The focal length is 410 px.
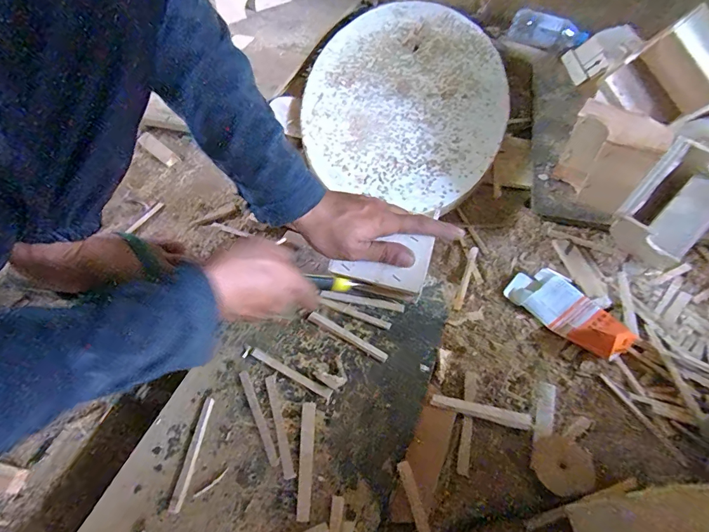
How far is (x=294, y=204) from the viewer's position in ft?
1.25

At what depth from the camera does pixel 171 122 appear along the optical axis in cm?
62.6

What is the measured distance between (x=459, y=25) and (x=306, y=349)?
2.424ft

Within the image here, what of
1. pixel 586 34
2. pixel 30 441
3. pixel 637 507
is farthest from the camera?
pixel 586 34

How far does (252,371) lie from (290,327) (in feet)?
0.19

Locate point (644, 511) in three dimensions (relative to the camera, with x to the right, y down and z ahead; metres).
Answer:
(0.223, 0.188, 0.321)

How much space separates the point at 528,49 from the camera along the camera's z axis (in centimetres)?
82.3

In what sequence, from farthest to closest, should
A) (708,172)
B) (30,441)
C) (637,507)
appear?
(708,172), (30,441), (637,507)

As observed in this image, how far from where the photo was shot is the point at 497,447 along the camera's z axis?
366 millimetres

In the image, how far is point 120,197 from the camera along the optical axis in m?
0.56

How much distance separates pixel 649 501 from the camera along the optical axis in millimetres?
325

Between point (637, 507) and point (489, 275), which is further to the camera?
point (489, 275)

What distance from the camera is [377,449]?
358 mm

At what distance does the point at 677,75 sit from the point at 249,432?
1.936 feet

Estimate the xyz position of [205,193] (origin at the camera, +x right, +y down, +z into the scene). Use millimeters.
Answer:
(-216, -105, 588)

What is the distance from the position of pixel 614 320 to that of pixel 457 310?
158mm

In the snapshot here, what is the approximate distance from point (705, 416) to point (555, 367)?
124 millimetres

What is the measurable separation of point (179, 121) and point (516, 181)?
51.0cm

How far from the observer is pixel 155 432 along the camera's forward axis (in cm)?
35.9

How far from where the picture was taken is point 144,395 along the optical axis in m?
0.39

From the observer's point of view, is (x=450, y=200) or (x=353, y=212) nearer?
(x=353, y=212)

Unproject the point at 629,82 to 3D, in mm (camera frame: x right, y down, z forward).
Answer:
(331, -222, 503)
